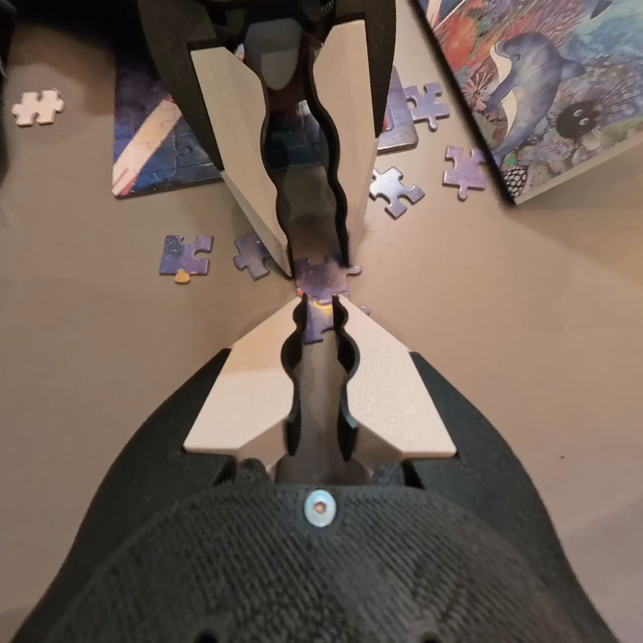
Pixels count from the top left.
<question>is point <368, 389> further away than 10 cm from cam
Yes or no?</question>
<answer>No</answer>
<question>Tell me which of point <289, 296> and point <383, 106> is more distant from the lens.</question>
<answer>The more distant is point <289, 296>.</answer>
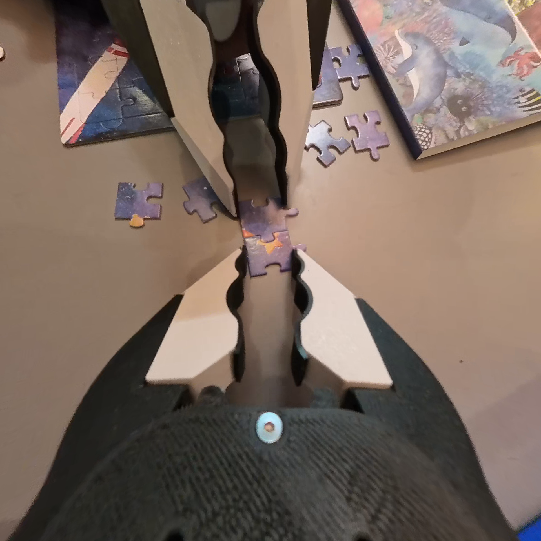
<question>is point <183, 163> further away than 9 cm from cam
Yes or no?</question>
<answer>Yes</answer>
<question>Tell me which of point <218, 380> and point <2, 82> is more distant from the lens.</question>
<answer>The more distant is point <2, 82>.</answer>
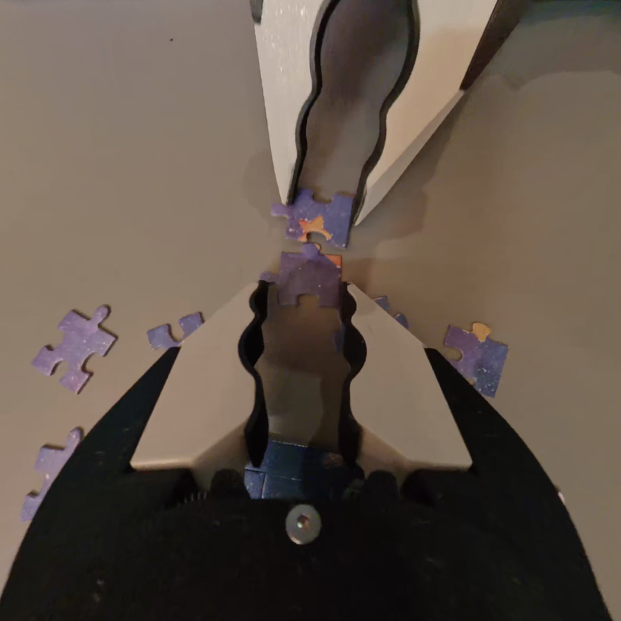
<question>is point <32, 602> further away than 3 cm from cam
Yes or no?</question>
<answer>Yes</answer>
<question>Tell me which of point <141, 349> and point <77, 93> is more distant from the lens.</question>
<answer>The more distant is point <77, 93>.</answer>
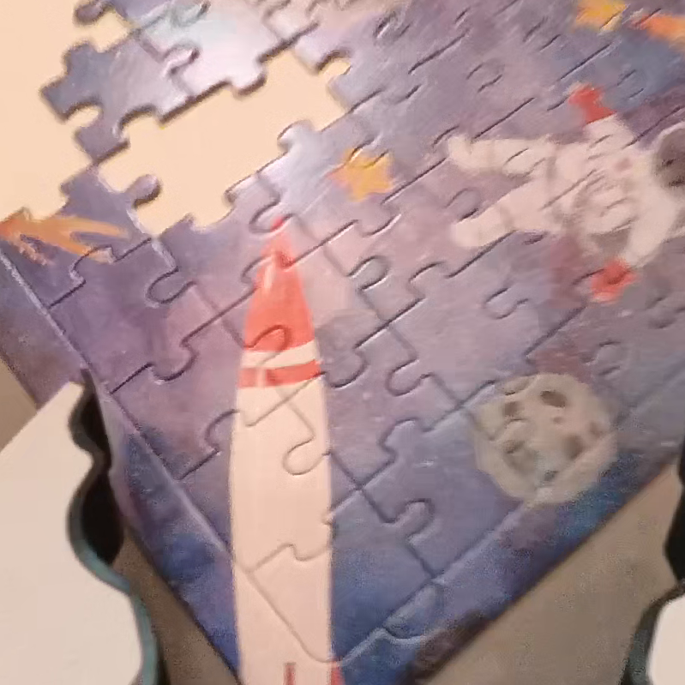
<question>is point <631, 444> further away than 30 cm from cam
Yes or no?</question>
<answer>No</answer>
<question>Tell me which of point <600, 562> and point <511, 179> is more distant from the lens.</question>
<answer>The more distant is point <511, 179>.</answer>
